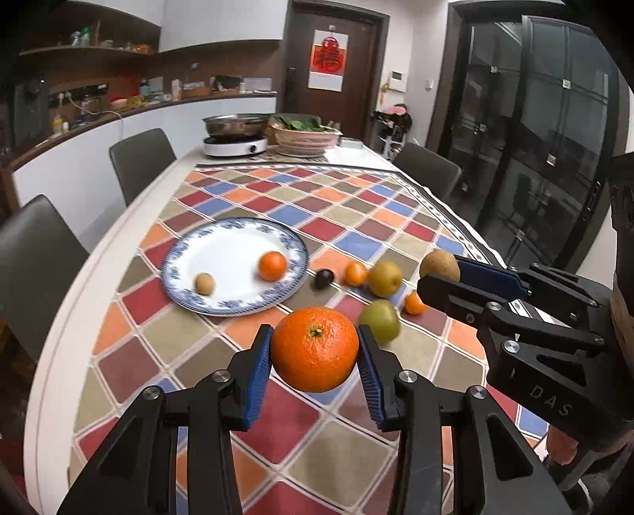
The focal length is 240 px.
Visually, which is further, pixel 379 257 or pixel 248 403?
pixel 379 257

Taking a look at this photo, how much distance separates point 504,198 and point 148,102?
107.77 inches

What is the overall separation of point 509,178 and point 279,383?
161.8 cm

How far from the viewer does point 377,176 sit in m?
0.749

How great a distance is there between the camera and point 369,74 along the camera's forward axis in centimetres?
183.5

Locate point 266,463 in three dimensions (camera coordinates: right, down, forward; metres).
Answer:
(-0.041, 0.165, 0.156)

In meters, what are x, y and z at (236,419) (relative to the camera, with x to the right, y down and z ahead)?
(-0.024, 0.047, 0.063)

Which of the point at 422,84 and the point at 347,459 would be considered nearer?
the point at 347,459

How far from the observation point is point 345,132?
2.261m

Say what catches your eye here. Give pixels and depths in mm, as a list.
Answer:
- small kiwi [205,283]: 279 mm
- yellow pear [385,278]: 300 mm
- blue-rimmed white plate [198,305]: 265 mm
- vegetable basket [307,139]: 744 mm
- pan [235,126]: 693 mm
- green pear [379,321]: 243 mm

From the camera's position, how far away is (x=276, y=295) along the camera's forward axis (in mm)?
291

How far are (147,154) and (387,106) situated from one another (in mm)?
2186

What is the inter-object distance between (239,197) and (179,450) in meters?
0.499

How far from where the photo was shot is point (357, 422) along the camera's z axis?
195 millimetres

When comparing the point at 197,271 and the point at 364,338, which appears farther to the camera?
the point at 197,271

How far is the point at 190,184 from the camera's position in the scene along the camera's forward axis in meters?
0.568

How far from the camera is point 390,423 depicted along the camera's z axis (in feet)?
0.211

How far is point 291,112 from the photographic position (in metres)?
2.035
